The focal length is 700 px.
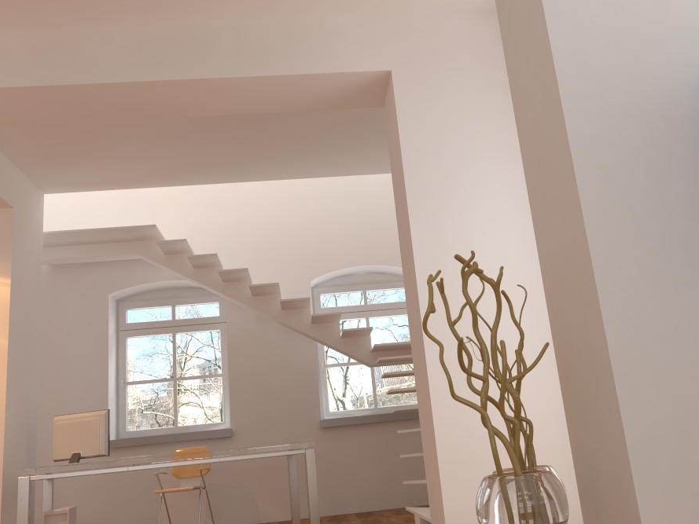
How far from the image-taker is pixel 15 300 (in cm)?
614

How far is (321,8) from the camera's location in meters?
4.48

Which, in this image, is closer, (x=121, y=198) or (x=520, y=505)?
(x=520, y=505)

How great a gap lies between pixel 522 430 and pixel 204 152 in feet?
16.8

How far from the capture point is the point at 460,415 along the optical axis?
13.0 ft

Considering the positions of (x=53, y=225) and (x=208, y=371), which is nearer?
(x=53, y=225)

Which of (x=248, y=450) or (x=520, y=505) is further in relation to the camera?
(x=248, y=450)

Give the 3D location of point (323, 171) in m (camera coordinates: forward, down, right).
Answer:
(7.08, -0.92, -0.26)

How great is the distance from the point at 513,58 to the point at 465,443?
245cm

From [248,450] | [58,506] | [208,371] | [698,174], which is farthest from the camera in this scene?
[208,371]

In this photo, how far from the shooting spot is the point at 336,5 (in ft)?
14.7

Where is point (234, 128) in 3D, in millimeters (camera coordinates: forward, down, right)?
(6001, -1147, -983)

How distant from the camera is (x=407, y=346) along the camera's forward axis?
710cm

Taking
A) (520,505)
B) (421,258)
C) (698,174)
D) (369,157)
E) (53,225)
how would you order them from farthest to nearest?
1. (53,225)
2. (369,157)
3. (421,258)
4. (698,174)
5. (520,505)

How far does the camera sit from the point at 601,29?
71.8 inches

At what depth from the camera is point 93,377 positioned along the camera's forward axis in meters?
7.76

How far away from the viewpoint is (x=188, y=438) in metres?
7.56

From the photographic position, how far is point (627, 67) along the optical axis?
180 cm

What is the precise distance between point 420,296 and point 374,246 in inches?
166

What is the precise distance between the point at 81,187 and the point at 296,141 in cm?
227

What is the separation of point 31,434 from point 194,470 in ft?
5.25

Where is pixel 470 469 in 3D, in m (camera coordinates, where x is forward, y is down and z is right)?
(3.88, 1.16, 0.68)

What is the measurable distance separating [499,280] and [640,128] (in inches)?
20.7
